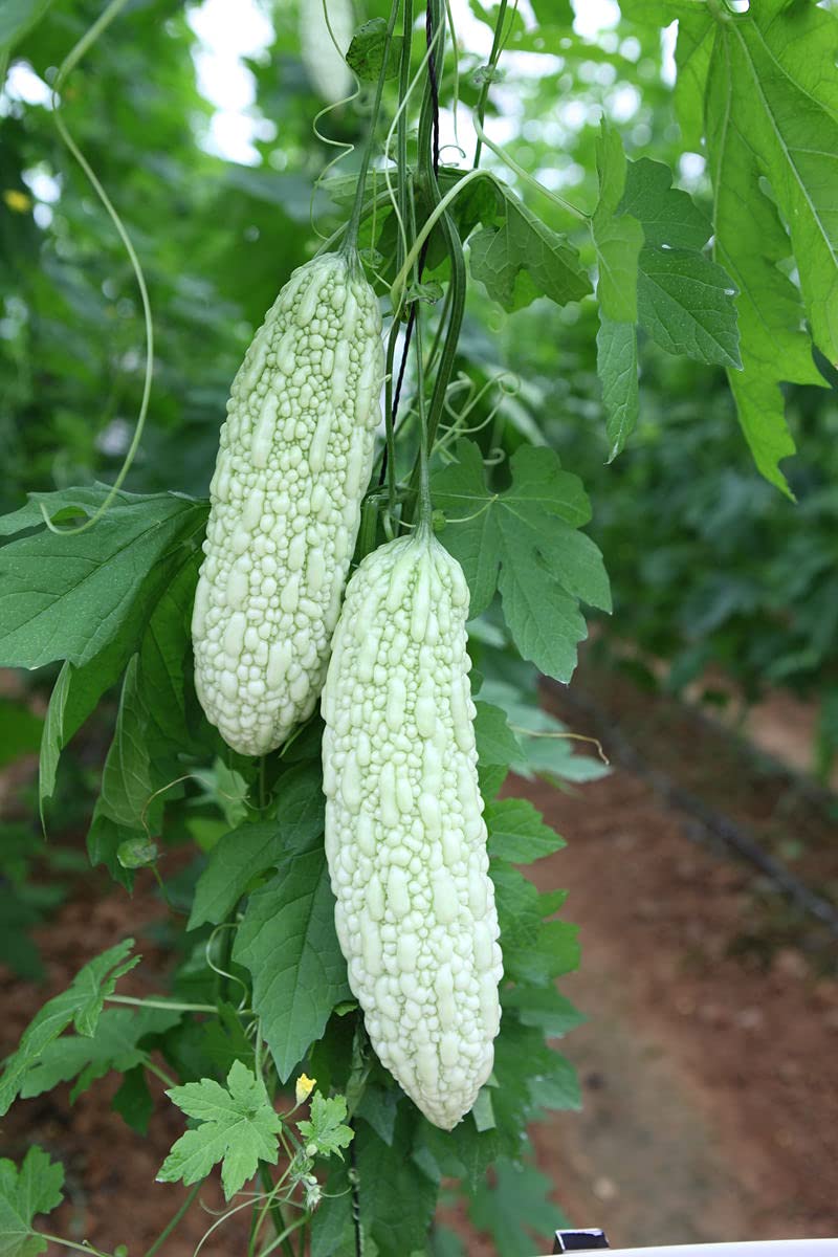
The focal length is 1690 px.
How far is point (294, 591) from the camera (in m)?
0.72
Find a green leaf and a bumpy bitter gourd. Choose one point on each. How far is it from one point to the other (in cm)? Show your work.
Green leaf: at (616, 293), depth ~ 70.3 cm
Bumpy bitter gourd: at (413, 824), depth ~ 68.8 cm
Gap in the image plane ~ 23.6 cm
Depth gap = 70.3 - 68.8 = 1.5 cm
Distance = sqrt(gap in the image plane**2 + depth gap**2) = sqrt(23.6**2 + 1.5**2) = 23.6 cm
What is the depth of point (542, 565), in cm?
83.4
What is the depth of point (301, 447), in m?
0.72
